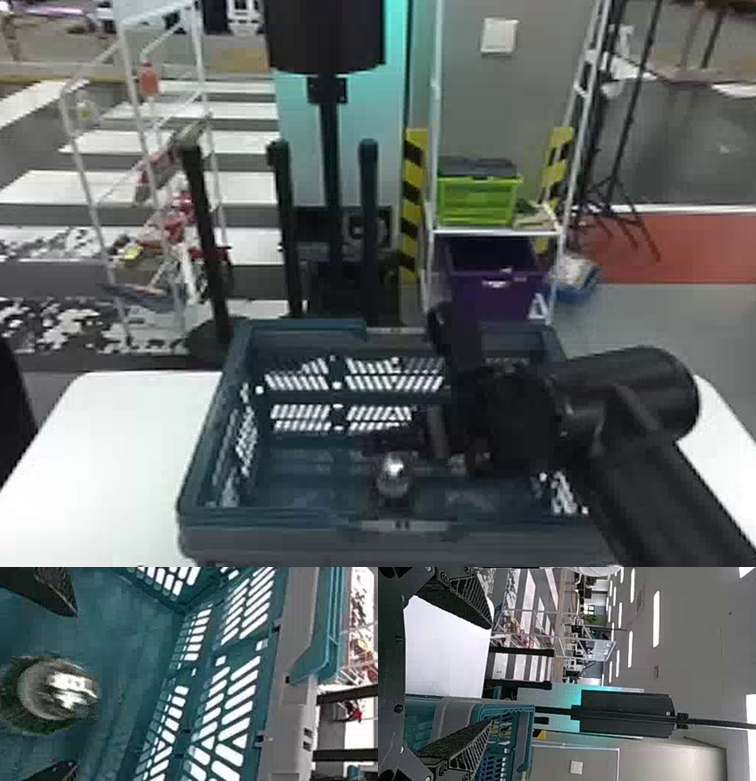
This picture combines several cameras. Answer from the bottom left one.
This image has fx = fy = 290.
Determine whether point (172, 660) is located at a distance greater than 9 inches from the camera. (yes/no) Yes
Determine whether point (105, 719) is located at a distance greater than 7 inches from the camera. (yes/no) Yes
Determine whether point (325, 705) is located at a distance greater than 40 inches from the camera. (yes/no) Yes
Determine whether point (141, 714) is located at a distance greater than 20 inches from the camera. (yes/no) No
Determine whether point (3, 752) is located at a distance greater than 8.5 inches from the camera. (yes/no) Yes
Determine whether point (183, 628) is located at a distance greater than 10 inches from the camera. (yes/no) Yes
